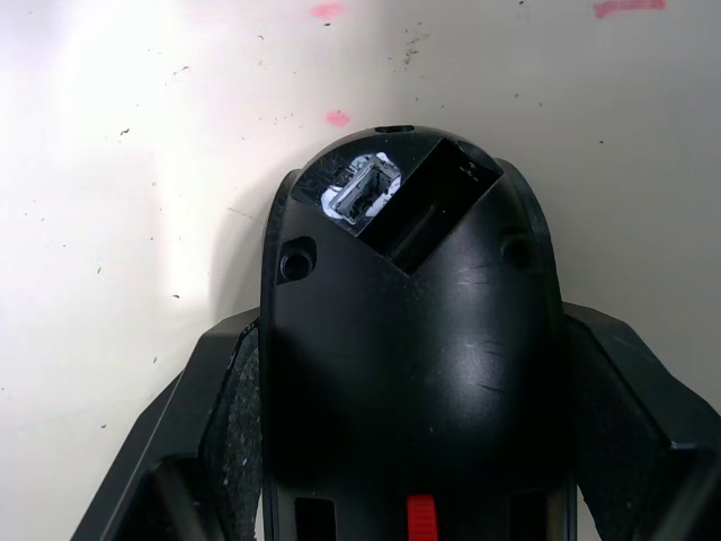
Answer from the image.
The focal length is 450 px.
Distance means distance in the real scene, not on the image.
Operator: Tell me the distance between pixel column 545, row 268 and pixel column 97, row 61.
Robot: 13.0 cm.
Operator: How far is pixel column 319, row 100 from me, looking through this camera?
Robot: 11.9 cm.
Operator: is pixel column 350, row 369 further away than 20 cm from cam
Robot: No.
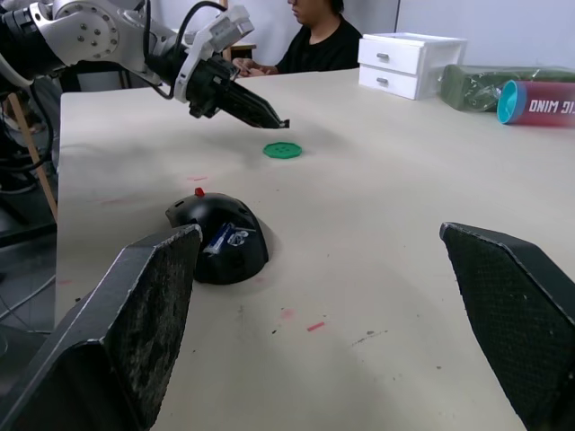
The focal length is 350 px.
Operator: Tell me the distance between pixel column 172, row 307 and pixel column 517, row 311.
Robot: 7.2 cm.
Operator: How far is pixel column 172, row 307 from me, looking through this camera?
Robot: 8.0 cm.
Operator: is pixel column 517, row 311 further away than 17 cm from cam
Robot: No.
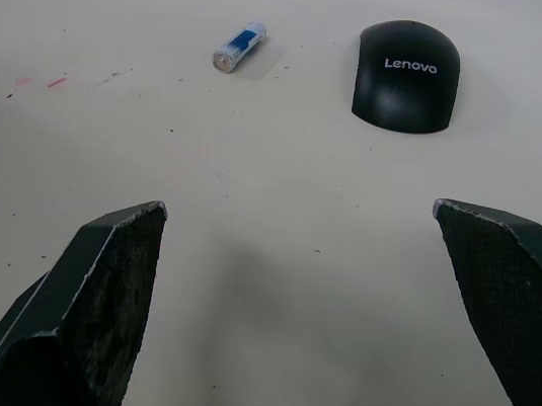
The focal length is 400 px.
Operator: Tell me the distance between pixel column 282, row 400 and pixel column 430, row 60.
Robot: 16.8 cm.
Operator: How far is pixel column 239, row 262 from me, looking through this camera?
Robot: 14.2 cm.
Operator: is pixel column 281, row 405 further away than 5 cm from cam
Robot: Yes.
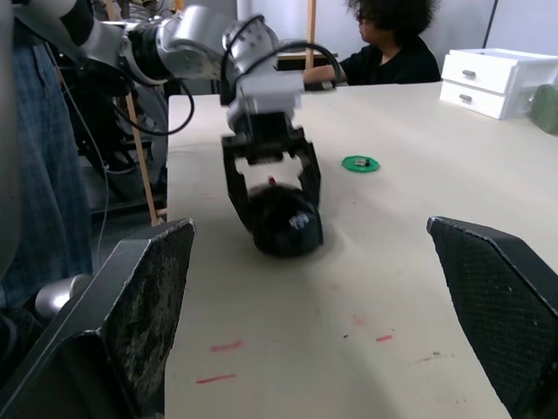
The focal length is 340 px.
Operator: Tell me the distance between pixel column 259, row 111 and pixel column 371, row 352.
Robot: 19.1 cm.
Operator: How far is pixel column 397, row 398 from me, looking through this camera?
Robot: 18.4 cm.
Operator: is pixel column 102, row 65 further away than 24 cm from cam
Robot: Yes.
